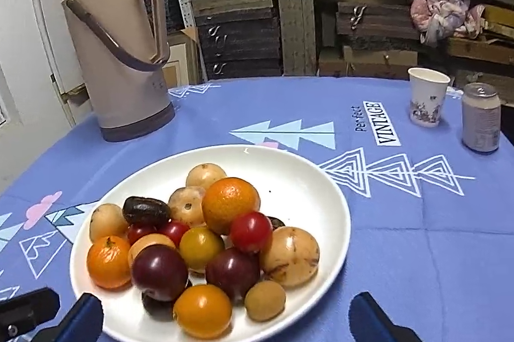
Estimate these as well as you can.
Right or left: which way would the paper cup need to move to be horizontally centred in the frame?
left
If we moved the tall tan thermos jug instead of the camera, which way sideways would it need to go to be horizontally centred in the photo?
right
hey, quick one: if someone slid the small red fruit @ (250, 231) over to the paper cup, would it be getting closer to the camera or farther from it?
farther
Toward which side of the frame must the tall tan thermos jug be moved to get to the white plate @ (297, 193)? Say left or right.
right
